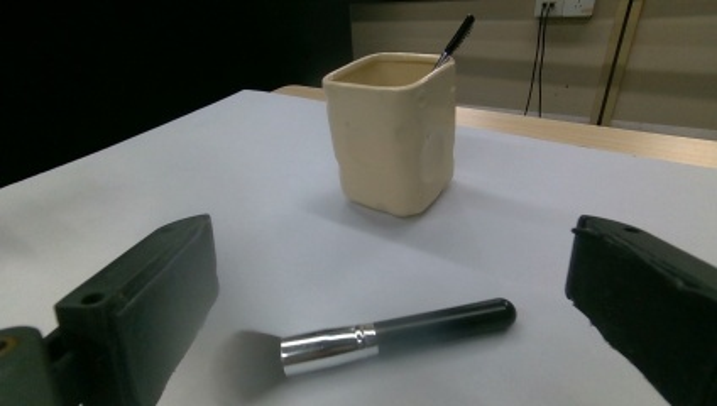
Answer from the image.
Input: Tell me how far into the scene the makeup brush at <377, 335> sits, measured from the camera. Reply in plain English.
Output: From the viewpoint of this photo, the makeup brush at <377, 335> is 195 mm away.
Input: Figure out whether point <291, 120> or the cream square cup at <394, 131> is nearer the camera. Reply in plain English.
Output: Of the cream square cup at <394, 131> and point <291, 120>, the camera is closer to the cream square cup at <394, 131>.
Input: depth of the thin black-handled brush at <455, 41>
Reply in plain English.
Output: In this image, the depth of the thin black-handled brush at <455, 41> is roughly 263 mm.
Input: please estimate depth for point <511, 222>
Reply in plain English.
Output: The estimated depth of point <511, 222> from the camera is 278 mm.
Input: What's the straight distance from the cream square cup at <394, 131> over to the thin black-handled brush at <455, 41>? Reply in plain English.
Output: Going straight from the cream square cup at <394, 131> to the thin black-handled brush at <455, 41> covers 83 mm.
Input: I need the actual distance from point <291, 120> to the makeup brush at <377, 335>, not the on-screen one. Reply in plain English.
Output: Between point <291, 120> and the makeup brush at <377, 335>, the distance is 379 mm.
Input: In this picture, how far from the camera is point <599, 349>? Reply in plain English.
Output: The camera sees point <599, 349> at a depth of 188 mm.
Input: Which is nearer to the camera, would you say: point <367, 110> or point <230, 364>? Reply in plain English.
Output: Between point <230, 364> and point <367, 110>, the nearer to the camera turns out to be point <230, 364>.
